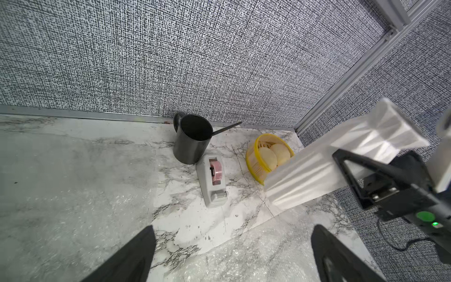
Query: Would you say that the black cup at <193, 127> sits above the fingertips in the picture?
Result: Yes
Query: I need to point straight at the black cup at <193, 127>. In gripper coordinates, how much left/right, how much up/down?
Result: Left: 0.09 metres, down: 0.06 metres
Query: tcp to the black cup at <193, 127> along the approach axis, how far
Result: 0.31 metres
